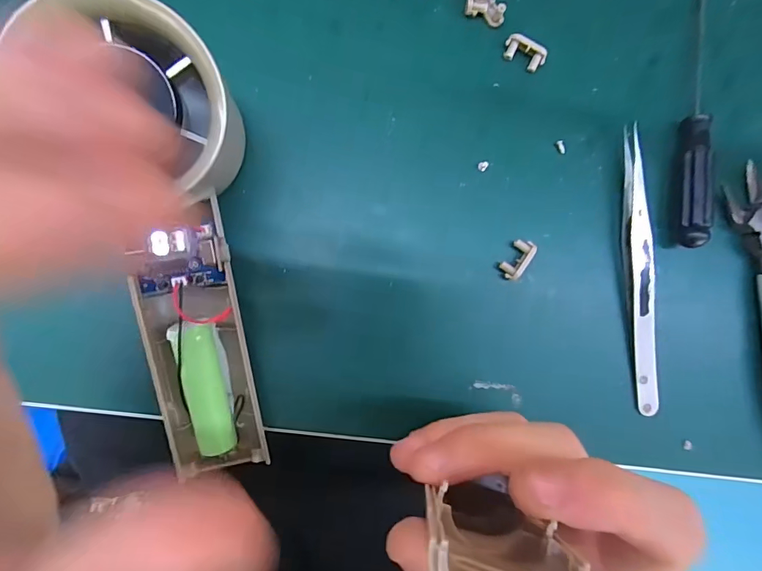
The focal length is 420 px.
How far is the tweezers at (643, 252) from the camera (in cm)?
19.4
